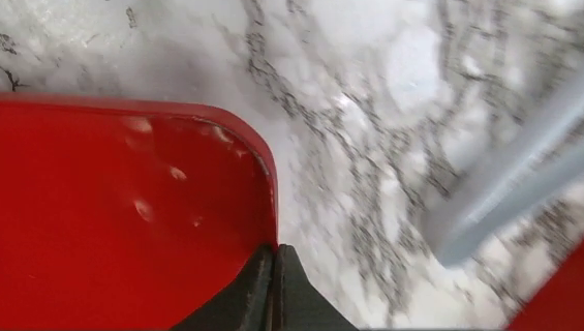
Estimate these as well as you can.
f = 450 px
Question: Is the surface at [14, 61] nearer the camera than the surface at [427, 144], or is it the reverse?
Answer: The surface at [14, 61]

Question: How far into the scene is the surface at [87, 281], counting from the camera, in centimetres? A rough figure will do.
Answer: 19 cm

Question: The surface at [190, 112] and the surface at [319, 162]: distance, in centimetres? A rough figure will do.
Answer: 6 cm

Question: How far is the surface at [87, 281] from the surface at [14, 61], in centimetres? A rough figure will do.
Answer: 9 cm

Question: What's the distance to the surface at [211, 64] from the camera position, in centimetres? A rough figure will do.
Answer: 17 cm

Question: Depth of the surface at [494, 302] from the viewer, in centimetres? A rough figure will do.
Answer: 24 cm

